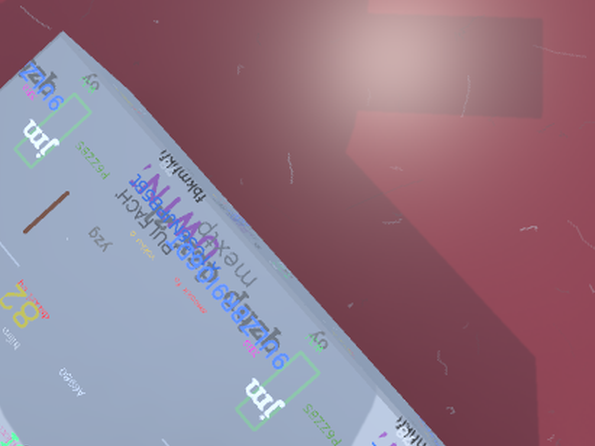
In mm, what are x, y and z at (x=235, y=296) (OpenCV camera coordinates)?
(-9, 11, 103)

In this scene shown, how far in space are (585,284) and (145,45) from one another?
103mm

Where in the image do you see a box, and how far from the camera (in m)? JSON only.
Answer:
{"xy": [104, 358], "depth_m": 0.103}

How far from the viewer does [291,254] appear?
0.14m

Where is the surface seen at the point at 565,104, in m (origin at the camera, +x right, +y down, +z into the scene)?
(0.054, -0.024, 0.145)

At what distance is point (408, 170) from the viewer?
0.14 m

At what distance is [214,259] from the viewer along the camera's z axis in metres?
0.10

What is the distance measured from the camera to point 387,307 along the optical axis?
14.3 centimetres

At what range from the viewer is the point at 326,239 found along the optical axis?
0.474 feet

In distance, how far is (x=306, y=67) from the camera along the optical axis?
146 millimetres

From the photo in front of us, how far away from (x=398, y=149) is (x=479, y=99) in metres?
0.02

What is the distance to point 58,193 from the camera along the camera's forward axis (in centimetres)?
10.4

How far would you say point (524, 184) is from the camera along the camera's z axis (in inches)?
5.67
